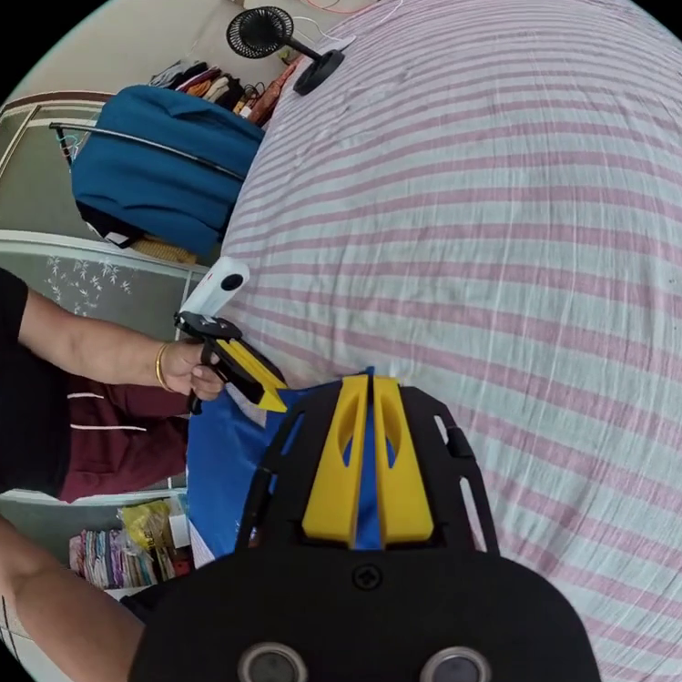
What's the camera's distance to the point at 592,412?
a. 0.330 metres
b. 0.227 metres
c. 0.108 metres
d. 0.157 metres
c

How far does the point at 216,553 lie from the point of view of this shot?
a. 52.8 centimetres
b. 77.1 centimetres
a

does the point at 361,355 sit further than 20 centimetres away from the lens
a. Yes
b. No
a

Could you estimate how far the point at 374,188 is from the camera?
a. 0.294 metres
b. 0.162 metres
a

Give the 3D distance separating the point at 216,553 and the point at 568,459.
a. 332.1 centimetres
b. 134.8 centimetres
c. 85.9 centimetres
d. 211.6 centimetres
c

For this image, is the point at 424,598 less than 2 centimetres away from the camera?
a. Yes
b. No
b

